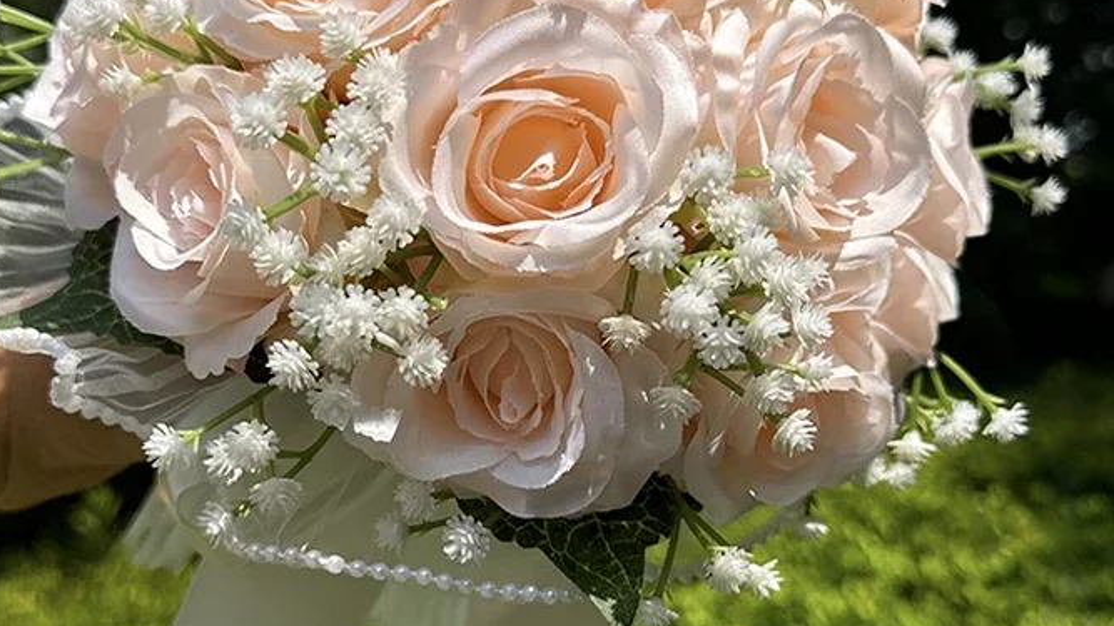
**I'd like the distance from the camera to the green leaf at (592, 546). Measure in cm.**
45.0

